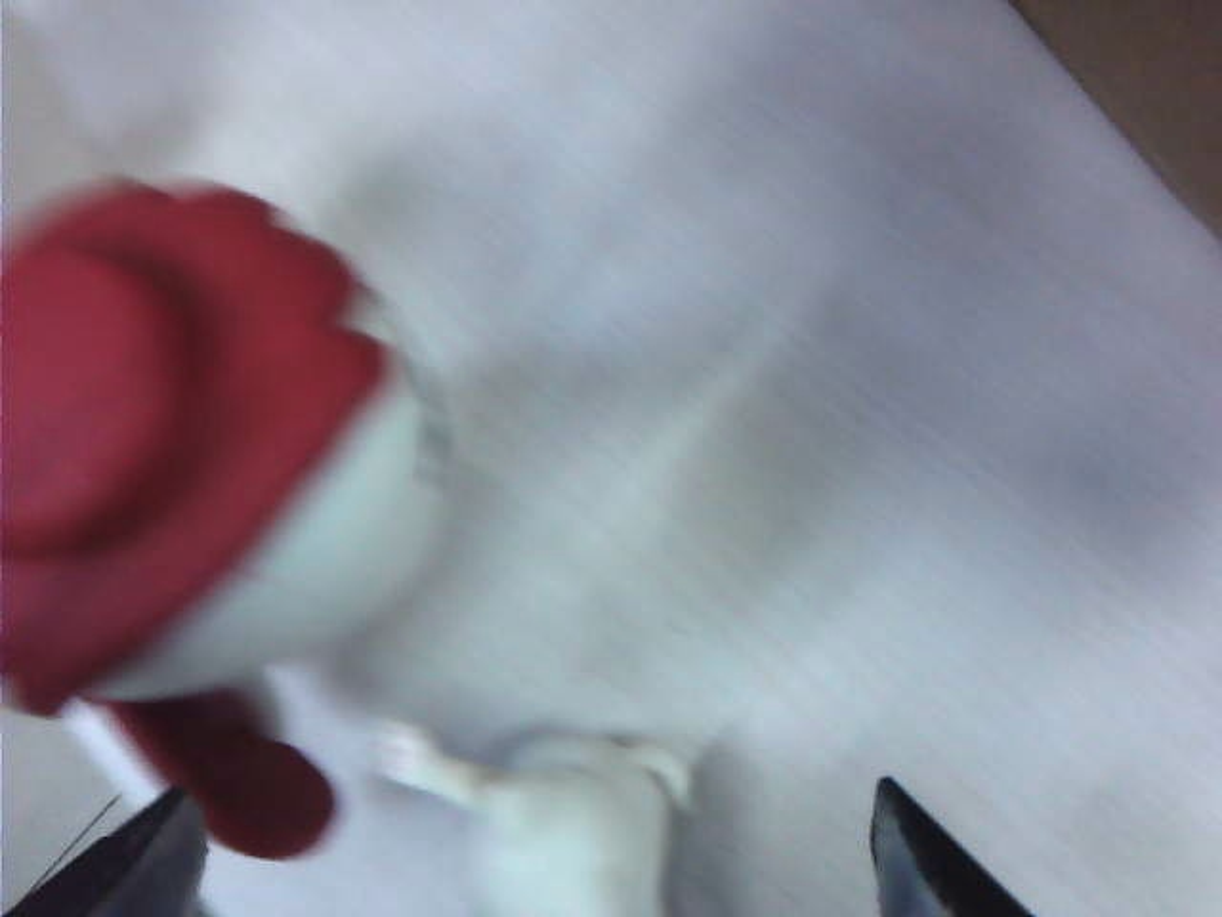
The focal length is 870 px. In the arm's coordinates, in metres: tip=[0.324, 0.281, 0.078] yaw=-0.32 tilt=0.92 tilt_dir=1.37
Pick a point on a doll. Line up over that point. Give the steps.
Doll: pixel (571, 822)
Spot straight below the gripper: (613, 790)
Gap right in the image ≈ -0.007 m
Gap up in the image ≈ -0.004 m
Image right, in the arm's axes = (cos(yaw), sin(yaw)) = (cos(-0.32), sin(-0.32)) = (0.949, -0.315)
Image up, in the arm's axes = (-sin(yaw), cos(yaw)) = (0.315, 0.949)
Move = gap right * image right + gap up * image up = -0.007 * (0.949, -0.315) + (-0.004) * (0.315, 0.949) = (-0.008, -0.002) m
Target = tip + move = (0.324, 0.281) + (-0.008, -0.002) = (0.316, 0.279) m
Length of the move = sqrt((-0.008)^2 + (-0.002)^2) = 0.008 m
Lined up already (within 0.02 m)? 0.008 < 0.02, so yes
